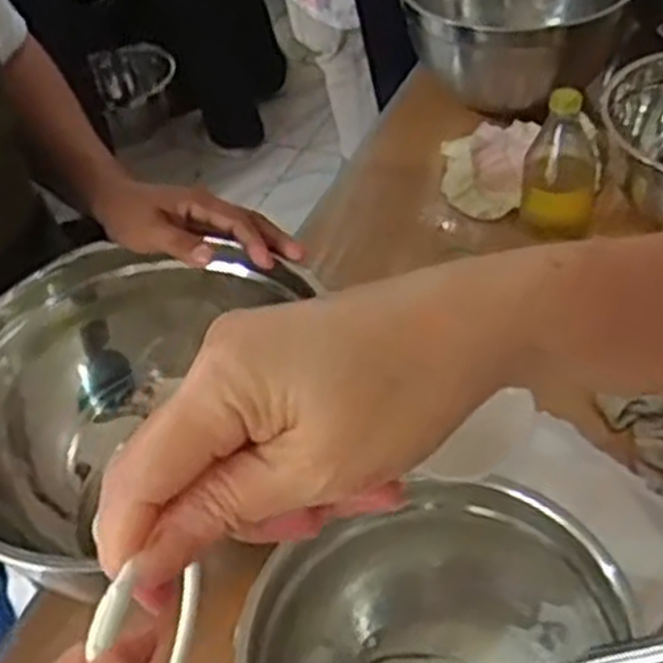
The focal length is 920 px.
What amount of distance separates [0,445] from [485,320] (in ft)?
1.47

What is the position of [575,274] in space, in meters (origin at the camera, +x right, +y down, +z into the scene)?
(0.074, -0.018, 0.277)

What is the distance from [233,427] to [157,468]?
0.02m

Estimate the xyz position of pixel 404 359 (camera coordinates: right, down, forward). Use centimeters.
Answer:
(2.0, 0.7, 25.1)

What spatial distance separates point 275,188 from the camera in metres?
2.23

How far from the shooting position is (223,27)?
215.2 cm

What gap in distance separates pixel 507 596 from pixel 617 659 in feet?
0.44

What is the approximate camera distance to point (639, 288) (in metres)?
0.29

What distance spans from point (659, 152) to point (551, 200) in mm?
128

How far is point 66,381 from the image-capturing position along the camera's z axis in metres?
0.64

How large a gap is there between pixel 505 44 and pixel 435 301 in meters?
0.70

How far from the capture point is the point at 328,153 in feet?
7.35

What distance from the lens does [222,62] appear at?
7.275ft

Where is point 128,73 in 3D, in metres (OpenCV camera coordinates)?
(-0.523, -0.670, 2.354)

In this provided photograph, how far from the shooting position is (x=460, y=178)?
91.5cm

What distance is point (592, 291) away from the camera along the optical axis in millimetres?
280

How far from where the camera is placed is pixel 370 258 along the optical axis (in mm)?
973
